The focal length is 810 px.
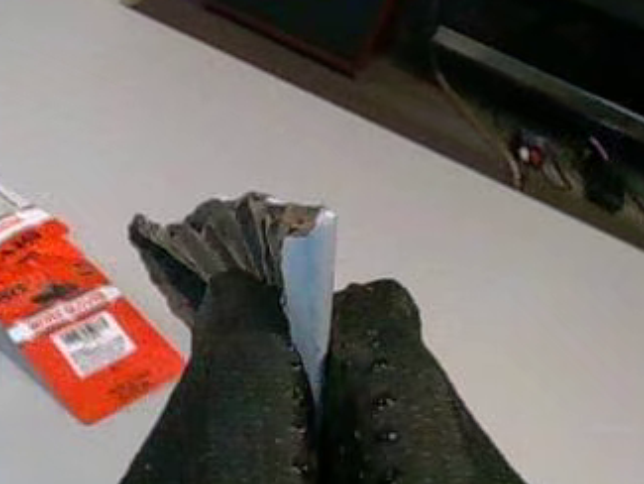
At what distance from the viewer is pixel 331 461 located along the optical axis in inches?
2.76

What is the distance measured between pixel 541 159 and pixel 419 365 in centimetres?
102.0

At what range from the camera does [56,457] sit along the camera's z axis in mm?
236

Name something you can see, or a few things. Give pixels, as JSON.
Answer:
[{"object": "small silvery scrap", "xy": [274, 246]}]

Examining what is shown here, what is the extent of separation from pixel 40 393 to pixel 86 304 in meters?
0.046

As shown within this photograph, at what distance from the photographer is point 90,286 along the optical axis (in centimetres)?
29.9

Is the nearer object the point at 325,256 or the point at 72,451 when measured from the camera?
the point at 325,256

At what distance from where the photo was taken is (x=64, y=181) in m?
0.369

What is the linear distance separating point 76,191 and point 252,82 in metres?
0.252

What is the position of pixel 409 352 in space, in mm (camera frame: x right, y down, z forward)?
(8, 11, 78)

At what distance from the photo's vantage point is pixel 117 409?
26.2cm

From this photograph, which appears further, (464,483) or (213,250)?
(213,250)

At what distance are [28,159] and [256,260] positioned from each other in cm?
31.1

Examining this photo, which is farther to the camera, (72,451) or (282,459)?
(72,451)

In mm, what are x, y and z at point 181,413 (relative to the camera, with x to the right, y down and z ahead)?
(-12, 15, 68)

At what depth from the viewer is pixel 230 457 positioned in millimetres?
61

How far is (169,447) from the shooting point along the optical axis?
0.064m

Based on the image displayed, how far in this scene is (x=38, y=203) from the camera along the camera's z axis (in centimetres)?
34.6
